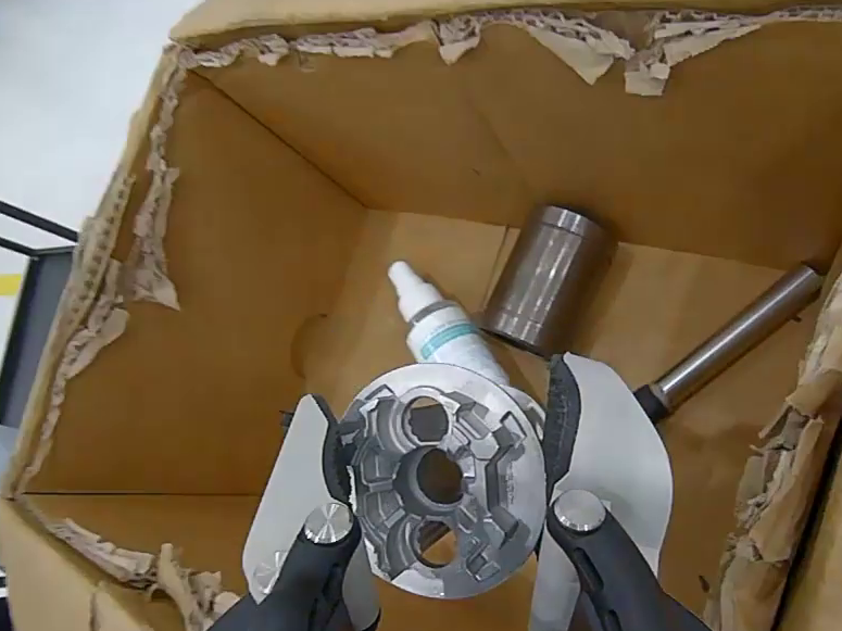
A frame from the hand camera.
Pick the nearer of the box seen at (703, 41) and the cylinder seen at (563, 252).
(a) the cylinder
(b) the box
b
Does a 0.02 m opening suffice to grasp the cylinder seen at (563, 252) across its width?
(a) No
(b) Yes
a
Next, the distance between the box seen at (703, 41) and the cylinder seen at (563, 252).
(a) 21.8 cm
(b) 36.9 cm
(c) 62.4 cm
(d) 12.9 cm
d
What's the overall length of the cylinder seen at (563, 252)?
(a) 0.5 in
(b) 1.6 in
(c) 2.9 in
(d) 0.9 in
c
